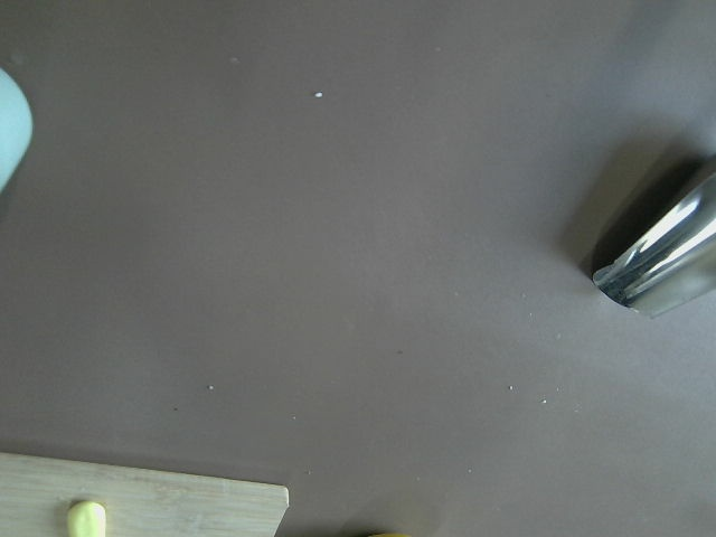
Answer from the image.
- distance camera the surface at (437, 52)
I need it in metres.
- 0.288 m or so.
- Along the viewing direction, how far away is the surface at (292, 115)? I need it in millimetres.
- Roughly 284 mm.
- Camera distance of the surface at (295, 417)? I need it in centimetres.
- About 37.4 cm.
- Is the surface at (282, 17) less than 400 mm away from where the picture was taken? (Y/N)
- Y.
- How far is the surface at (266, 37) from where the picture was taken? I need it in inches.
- Maybe 10.4 in.
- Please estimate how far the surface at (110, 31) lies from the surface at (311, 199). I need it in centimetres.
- They're about 13.1 cm apart.
